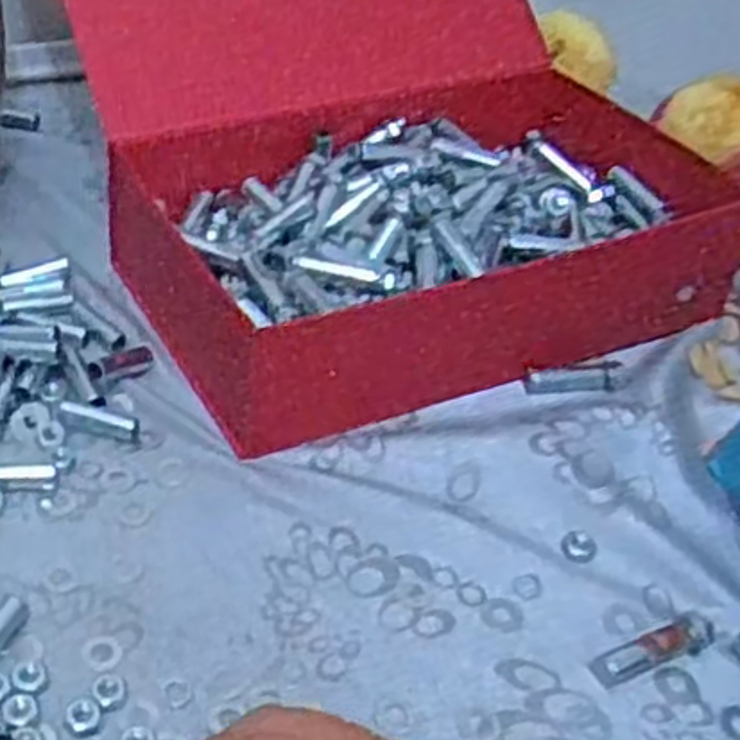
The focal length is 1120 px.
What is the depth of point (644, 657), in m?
0.439
